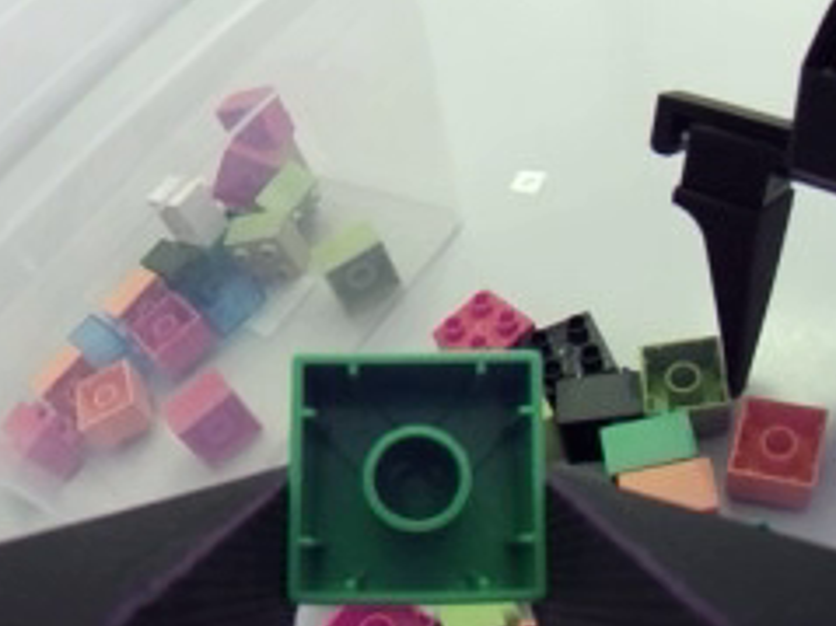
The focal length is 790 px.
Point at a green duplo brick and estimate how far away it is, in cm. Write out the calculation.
Position in the image: (421, 473)
Endpoints: (416, 354), (416, 603)
Size in pixels = 603 - 354 = 249 px
Real size: about 3.1 cm
Depth = focal length * real size / size in pixels = 790 * 3.1 / 249 = 9.8 cm
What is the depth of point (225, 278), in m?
0.28
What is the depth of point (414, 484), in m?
0.10
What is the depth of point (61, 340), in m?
0.22
